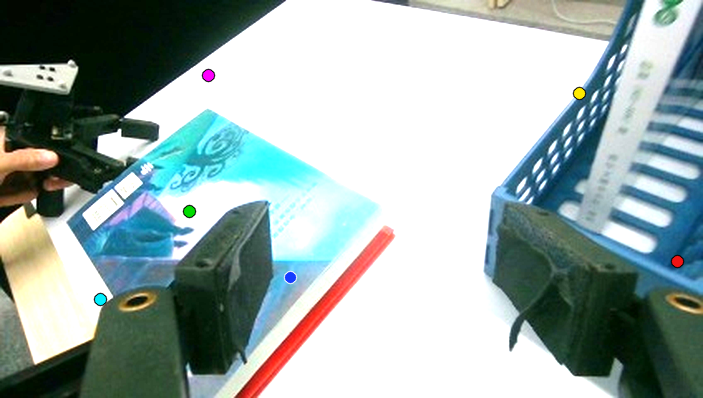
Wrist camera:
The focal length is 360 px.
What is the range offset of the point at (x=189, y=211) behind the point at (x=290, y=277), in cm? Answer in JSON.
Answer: {"value_cm": 5.9}
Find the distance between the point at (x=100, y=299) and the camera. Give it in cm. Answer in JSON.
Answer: {"value_cm": 31.5}
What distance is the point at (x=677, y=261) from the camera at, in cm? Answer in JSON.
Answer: {"value_cm": 21.1}
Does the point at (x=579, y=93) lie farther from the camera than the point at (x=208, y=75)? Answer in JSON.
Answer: {"value": false}
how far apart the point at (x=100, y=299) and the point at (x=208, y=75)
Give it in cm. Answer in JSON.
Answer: {"value_cm": 32.7}
